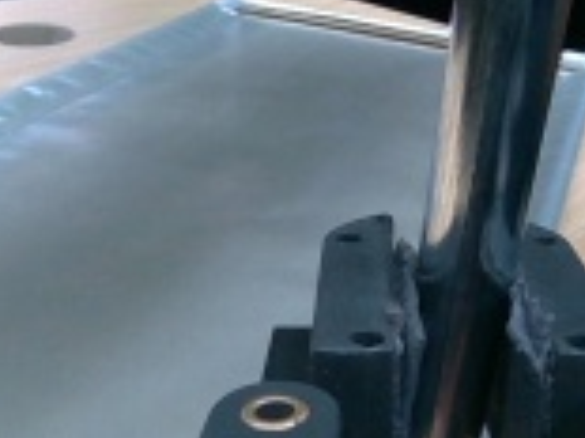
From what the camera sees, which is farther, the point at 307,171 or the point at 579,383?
the point at 307,171

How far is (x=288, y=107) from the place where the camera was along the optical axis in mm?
437

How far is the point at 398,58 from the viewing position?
1.746 feet

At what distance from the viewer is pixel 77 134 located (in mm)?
386

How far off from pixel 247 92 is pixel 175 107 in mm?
46

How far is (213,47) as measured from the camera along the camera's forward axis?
0.524 metres

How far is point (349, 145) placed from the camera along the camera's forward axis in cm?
39.6

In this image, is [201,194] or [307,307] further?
[201,194]

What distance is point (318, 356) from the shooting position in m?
0.077

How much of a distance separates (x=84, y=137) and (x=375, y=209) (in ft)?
0.457

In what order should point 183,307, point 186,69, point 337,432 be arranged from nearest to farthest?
point 337,432
point 183,307
point 186,69

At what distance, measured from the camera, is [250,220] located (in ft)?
1.057

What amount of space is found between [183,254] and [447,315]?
219 mm

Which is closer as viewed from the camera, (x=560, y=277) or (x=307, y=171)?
(x=560, y=277)

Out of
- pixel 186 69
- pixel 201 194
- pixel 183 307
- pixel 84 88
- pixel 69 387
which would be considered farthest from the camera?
pixel 186 69

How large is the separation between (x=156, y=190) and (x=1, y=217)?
0.196ft

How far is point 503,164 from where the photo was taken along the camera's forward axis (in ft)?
0.254

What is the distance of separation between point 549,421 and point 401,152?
0.322 m

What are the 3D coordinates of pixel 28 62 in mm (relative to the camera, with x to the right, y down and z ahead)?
(-147, -87, 473)

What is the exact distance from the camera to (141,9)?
23.21 inches

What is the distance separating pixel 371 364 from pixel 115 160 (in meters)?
0.302

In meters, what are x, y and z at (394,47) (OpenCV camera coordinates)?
(0.070, -0.116, 0.555)

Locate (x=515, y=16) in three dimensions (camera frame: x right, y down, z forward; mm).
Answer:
(20, -18, 72)
